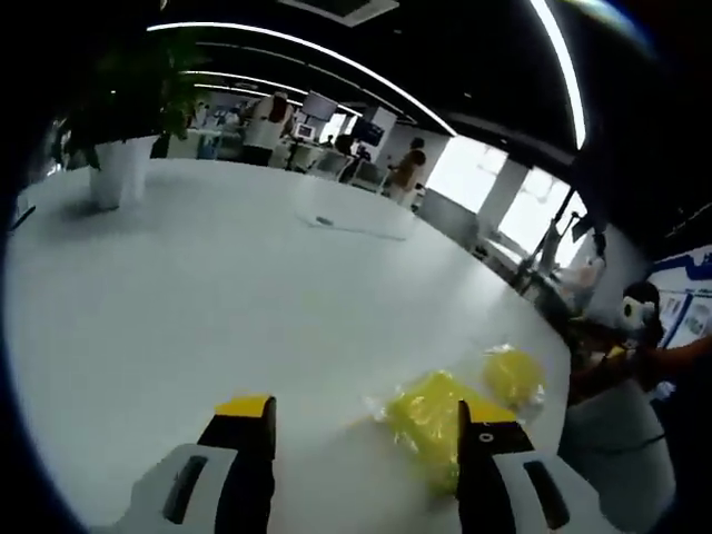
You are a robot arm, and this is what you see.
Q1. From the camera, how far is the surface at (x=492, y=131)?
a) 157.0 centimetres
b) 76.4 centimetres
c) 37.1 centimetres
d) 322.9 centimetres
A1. d

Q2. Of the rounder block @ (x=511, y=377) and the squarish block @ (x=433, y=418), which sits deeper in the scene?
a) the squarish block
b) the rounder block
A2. b

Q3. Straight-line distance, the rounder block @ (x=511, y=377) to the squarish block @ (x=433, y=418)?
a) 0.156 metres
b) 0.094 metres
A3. a

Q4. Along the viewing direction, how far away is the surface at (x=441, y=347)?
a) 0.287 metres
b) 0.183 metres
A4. a

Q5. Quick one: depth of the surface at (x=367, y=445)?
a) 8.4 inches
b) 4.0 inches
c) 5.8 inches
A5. c

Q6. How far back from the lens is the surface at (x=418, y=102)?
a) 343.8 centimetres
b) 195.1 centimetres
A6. a

